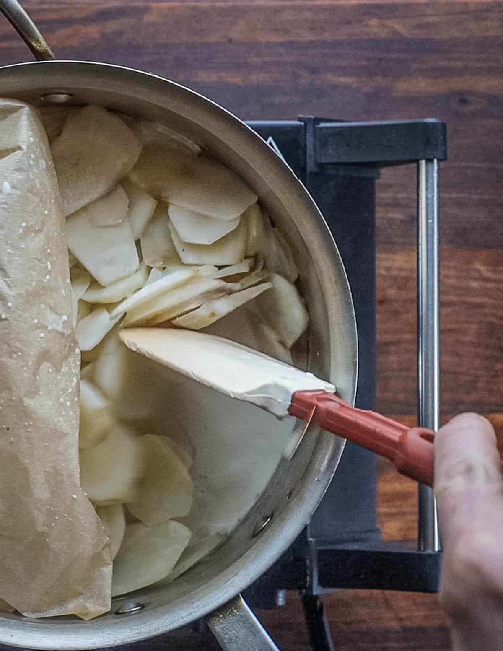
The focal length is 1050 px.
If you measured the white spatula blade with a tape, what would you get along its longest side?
10.4 cm
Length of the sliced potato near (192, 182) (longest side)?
6.3 cm
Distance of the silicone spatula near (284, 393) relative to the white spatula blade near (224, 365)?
3.7 cm
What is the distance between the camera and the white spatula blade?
48.9 cm
